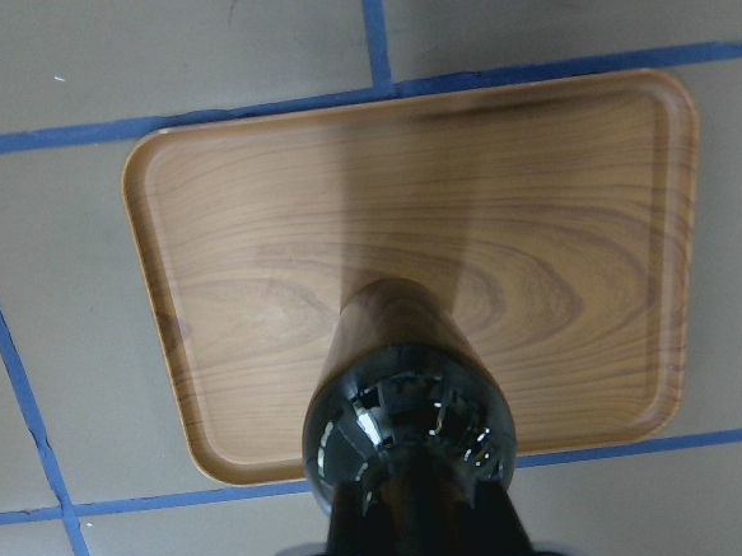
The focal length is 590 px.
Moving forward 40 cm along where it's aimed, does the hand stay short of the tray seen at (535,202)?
No.
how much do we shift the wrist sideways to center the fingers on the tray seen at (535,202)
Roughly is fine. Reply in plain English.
8 cm right, approximately.
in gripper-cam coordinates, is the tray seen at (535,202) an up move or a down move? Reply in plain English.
Up, toward the tray seen at (535,202).
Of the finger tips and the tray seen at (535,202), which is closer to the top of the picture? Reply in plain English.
The tray seen at (535,202) is nearer the top of the picture than the finger tips.
